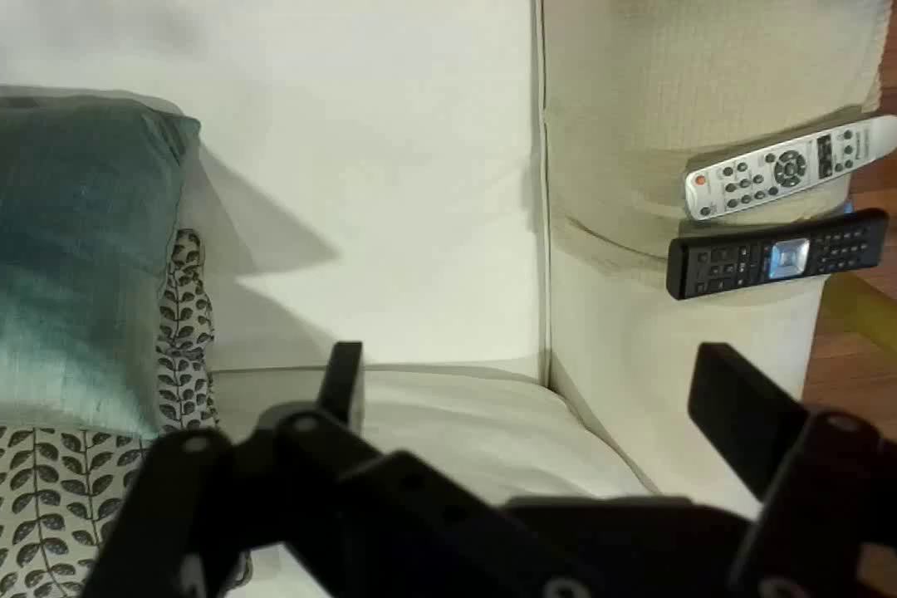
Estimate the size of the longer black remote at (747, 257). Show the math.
Actual size ≈ 19.0 cm
Edges: (668, 270), (883, 237)
Size in the image = √((883 − 668)² + (270 − 237)²) = 218 px
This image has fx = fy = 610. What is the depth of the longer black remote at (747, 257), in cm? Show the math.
Distance from the camera = focal length × actual size ÷ size in the image = 610 × 19.0 ÷ 218 = 53.2 cm
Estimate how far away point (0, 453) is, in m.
0.547
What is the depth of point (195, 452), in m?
0.104
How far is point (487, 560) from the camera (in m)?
0.073
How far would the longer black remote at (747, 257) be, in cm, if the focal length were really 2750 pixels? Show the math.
Distance from the camera = focal length × actual size ÷ size in the image = 2750 × 19.0 ÷ 218 = 239.7 cm
